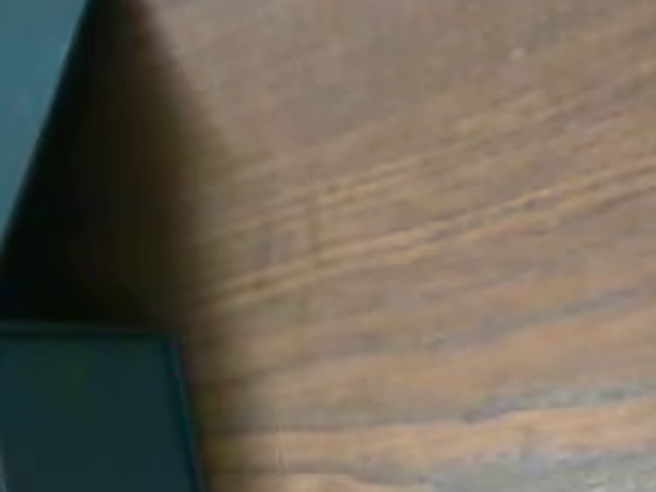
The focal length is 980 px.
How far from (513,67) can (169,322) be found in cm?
16.3

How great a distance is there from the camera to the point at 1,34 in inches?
16.79

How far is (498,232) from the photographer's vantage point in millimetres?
315

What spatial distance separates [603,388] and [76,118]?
0.245 metres

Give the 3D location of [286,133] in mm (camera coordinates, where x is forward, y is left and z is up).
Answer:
(368, 13, 40)

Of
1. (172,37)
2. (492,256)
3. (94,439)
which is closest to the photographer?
(492,256)

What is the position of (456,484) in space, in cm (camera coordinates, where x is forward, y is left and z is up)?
(31.5, -4.2, -7.8)

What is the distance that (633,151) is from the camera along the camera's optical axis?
0.292 metres

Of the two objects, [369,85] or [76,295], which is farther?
[76,295]

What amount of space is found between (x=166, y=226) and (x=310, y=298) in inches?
2.81

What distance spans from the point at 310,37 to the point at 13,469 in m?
0.174

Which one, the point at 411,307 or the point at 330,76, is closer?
the point at 411,307

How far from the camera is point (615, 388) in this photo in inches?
11.33

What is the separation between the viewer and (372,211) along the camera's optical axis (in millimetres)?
344

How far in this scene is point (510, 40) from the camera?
0.320 m

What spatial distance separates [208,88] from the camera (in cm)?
39.0

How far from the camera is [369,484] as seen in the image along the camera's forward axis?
1.094 feet

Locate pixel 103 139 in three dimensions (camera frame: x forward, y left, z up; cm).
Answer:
(41.7, 8.4, 4.1)

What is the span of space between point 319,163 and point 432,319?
72mm

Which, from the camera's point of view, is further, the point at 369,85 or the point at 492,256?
the point at 369,85

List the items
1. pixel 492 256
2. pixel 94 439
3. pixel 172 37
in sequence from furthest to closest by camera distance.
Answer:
pixel 172 37, pixel 94 439, pixel 492 256

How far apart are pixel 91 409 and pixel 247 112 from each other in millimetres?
119

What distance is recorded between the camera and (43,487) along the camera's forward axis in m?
0.318
